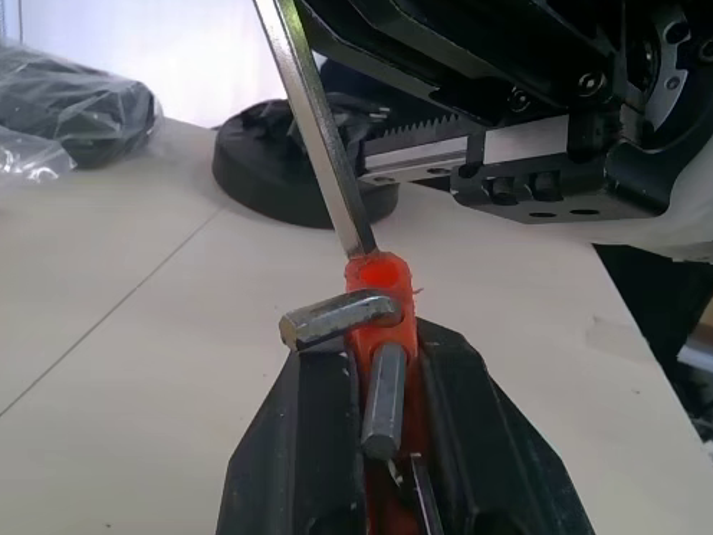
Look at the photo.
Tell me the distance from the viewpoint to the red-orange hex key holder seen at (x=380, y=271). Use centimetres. It's 8.3 cm away.
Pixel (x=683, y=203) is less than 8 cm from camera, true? no
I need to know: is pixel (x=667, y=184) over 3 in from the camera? yes
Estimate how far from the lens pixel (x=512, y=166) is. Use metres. 0.113 m.
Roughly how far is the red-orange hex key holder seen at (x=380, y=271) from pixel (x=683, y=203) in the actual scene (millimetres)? Just about 81 mm.
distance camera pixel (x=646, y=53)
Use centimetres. 11.0 cm, roughly.
